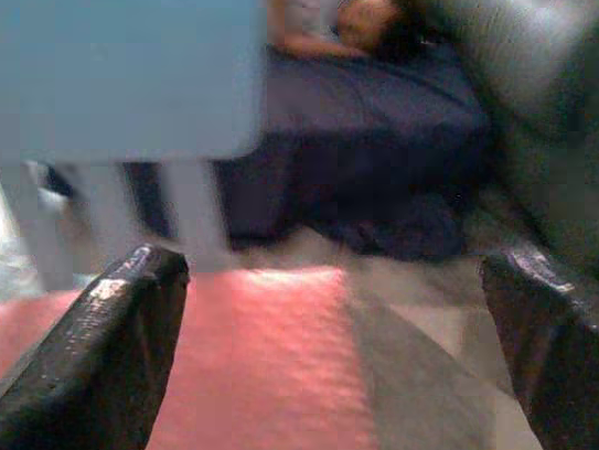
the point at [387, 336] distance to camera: 79.5cm.
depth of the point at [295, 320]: 41.7cm.
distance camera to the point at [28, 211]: 47.3cm.
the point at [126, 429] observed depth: 7.0cm.
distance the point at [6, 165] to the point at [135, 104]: 16.0cm.
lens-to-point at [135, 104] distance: 39.7cm.
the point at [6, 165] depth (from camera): 44.4cm.
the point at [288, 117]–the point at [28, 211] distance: 51.5cm.
